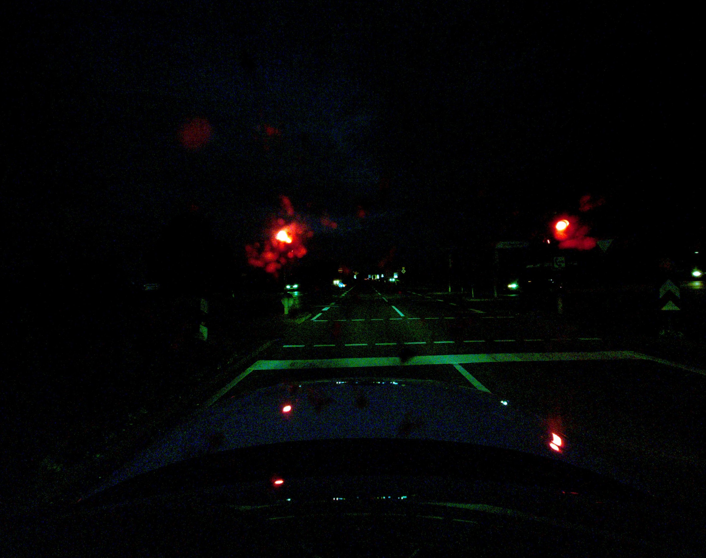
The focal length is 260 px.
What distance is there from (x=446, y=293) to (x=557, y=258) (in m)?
14.9

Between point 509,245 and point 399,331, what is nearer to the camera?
point 399,331

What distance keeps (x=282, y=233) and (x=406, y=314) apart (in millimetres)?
6028

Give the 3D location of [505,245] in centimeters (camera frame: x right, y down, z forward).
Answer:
(980, -213, 1759)

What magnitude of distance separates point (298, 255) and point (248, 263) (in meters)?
27.6

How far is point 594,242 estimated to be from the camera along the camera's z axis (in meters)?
10.4

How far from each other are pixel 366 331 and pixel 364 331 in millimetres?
131

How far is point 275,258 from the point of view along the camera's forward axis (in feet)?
35.8

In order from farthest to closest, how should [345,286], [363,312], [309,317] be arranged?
[345,286]
[363,312]
[309,317]

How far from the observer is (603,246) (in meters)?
10.3

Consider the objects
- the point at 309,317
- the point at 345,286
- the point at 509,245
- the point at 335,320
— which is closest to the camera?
the point at 335,320

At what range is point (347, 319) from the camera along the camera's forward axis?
9900mm

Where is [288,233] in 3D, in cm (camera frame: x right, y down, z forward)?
(-282, -179, 1080)

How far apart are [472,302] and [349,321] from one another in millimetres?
10001

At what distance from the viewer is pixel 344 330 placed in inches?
309

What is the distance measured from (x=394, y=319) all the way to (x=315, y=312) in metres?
4.50

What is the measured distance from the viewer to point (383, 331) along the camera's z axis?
25.0 feet

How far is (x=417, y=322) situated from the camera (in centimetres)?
906

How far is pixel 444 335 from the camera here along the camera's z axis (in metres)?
6.85

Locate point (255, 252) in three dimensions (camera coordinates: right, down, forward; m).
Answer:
(-13.78, -3.33, 35.60)

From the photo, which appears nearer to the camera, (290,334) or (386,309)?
(290,334)

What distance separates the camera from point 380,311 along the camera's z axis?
40.6ft
